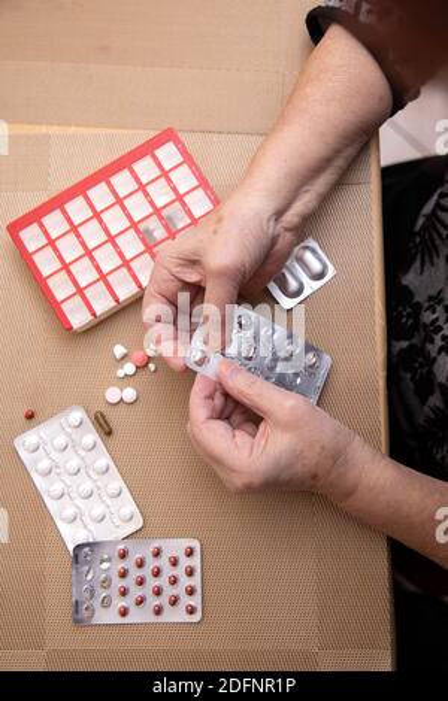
At its longest, the blister pack with white tablet at x=78, y=479 measures roughly 98 mm.
Side to side, the width of the blister pack with red capsule at x=138, y=582 is about 59 mm.
The estimate for the length of the red pill organizer at x=112, y=228 is 151 mm.
